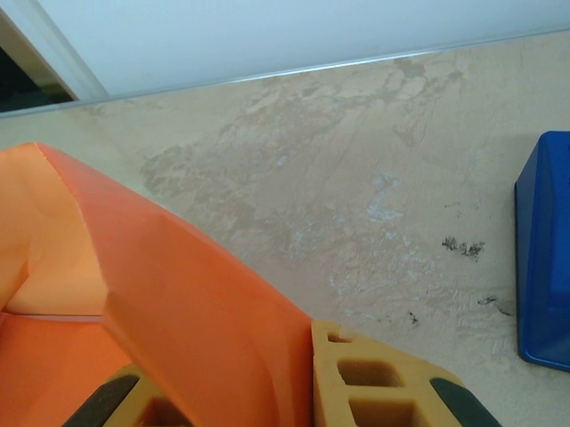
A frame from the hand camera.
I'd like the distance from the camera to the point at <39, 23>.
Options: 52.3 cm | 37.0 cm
52.3 cm
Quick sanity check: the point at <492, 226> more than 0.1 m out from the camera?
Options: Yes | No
Yes
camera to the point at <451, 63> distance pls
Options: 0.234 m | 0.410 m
0.410 m
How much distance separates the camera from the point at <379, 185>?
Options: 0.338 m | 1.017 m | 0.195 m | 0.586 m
0.338 m
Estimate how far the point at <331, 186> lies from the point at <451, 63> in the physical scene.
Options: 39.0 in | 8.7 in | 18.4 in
8.7 in
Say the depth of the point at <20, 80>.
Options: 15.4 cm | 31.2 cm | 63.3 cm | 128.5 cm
63.3 cm
